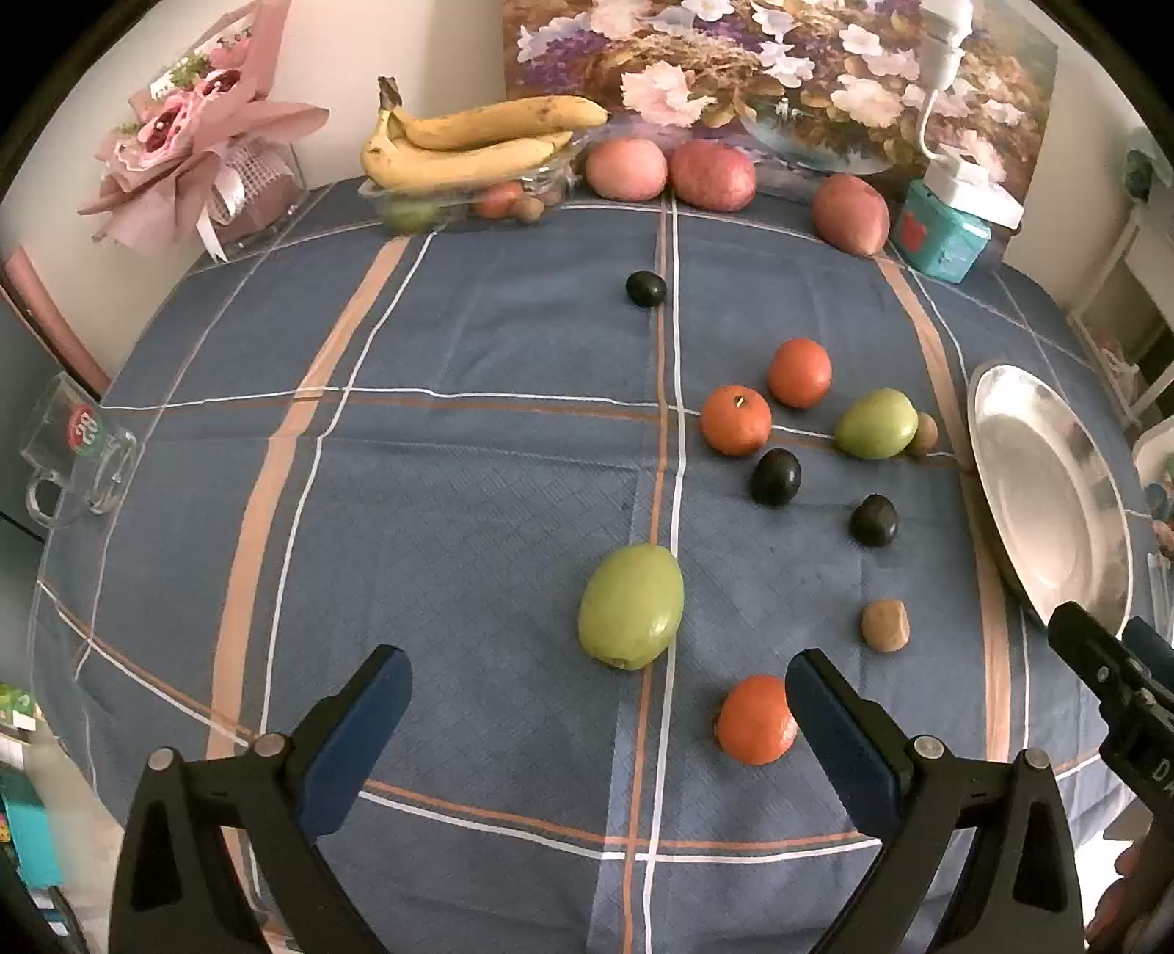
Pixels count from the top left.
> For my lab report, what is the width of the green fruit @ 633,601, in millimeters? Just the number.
38
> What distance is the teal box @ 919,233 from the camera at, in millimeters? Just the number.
290
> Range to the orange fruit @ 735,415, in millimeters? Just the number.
205
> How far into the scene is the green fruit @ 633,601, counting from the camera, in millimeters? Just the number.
163
